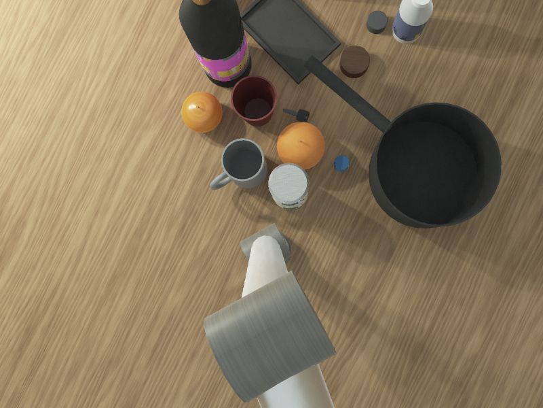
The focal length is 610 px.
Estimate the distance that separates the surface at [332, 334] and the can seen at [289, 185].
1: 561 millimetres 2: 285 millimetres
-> 2
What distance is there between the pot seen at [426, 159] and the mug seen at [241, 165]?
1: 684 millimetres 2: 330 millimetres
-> 2
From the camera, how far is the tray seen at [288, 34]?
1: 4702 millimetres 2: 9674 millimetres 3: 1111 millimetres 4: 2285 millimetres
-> 3
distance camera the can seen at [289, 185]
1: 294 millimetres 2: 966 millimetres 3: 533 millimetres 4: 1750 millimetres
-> 2
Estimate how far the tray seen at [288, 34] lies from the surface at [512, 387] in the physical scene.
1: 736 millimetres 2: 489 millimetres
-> 1
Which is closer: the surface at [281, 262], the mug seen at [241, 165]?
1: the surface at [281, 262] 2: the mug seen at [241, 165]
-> 1
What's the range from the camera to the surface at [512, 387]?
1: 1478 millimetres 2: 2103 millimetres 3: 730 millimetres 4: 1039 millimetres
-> 4
